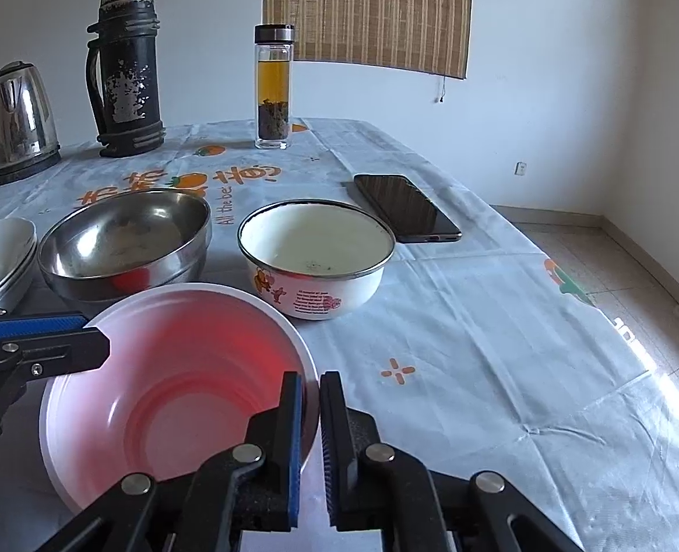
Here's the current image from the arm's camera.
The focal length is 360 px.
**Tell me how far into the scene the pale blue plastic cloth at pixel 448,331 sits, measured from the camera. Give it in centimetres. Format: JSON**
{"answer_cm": 24.2}

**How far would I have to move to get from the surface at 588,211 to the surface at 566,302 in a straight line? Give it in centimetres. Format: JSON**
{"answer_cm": 309.1}

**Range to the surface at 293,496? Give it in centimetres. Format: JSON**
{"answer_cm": 6.9}

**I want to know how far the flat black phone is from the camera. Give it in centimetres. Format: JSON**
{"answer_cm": 38.9}

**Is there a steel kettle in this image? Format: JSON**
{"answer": true}

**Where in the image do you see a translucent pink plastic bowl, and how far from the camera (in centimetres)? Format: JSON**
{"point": [180, 390], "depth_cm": 15.8}

